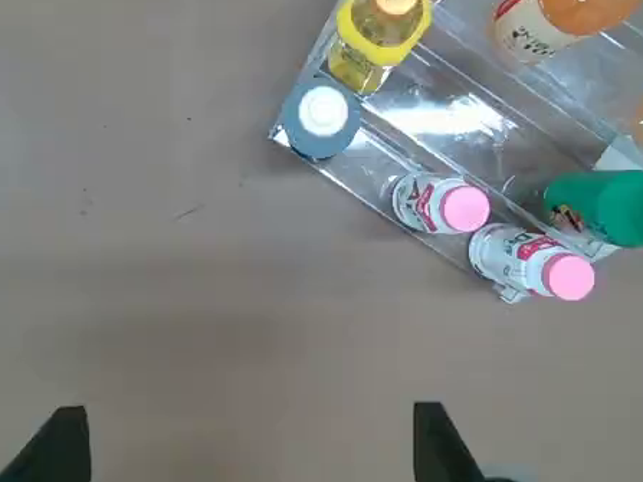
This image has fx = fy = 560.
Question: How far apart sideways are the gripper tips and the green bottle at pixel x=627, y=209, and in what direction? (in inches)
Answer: Something like 10.9 in right.

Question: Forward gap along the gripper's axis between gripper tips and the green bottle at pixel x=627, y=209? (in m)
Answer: 0.286 m from the fingertips.

